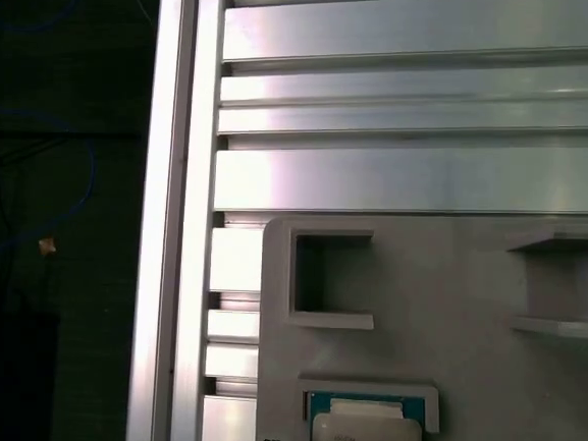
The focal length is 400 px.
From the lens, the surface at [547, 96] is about 7 in away.
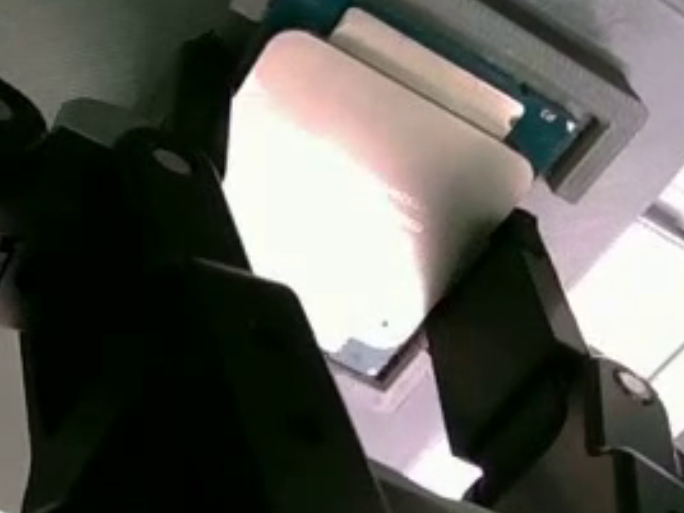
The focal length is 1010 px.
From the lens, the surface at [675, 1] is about 5 in away.
